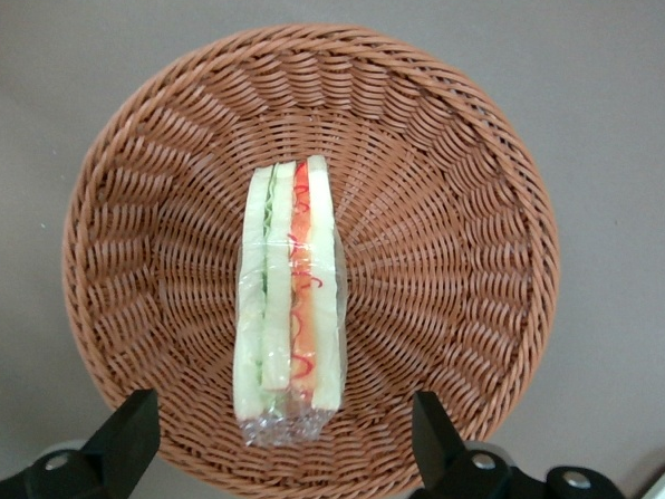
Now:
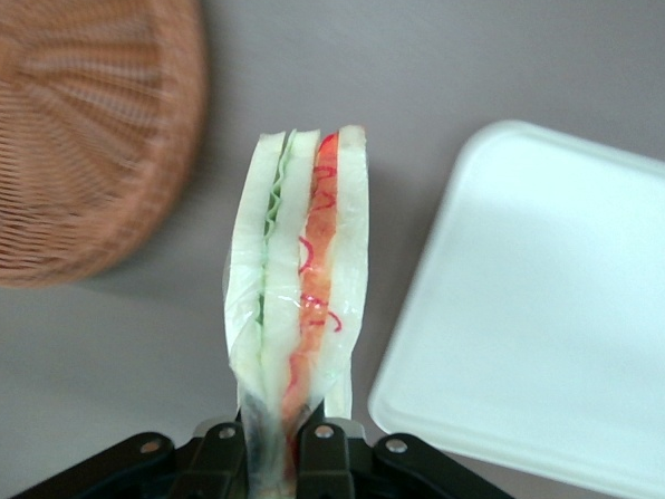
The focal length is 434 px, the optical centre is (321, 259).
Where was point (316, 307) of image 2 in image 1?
moved
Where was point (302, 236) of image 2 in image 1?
moved
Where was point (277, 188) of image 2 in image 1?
moved
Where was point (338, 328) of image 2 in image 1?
moved
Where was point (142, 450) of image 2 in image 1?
on the gripper
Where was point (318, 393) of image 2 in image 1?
moved
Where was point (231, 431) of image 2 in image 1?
on the gripper
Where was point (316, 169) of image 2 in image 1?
moved
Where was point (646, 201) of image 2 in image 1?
out of view
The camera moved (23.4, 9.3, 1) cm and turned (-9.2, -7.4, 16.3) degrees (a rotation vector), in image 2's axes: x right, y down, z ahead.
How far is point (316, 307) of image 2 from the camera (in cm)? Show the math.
Match in image 1: it moved, so can't triangulate
Estimated depth ~ 13.5 cm
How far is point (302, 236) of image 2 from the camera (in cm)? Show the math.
Match in image 1: it moved, so can't triangulate
Estimated depth ~ 14.7 cm
